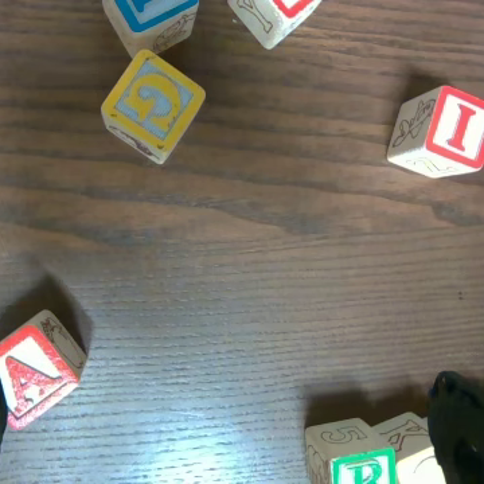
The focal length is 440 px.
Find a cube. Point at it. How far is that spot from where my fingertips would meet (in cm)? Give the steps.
Where the fingertips would meet: at (209, 397), depth ≈ 9.5 cm
Cube: at (28, 370), depth ≈ 16.1 cm
Ahead = object depth − fingertip depth = 16.1 − 9.5 = 6.6 cm
Right of the fingertips ≈ -6.7 cm
Down from the fingertips ≈ 1.4 cm
Distance = √(ahead² + right² + down²) = √(6.6² + (-6.7)² + 1.4²) = 9.5 cm
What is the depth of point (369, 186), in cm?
21.5
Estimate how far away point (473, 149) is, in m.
0.190
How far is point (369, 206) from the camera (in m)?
0.215
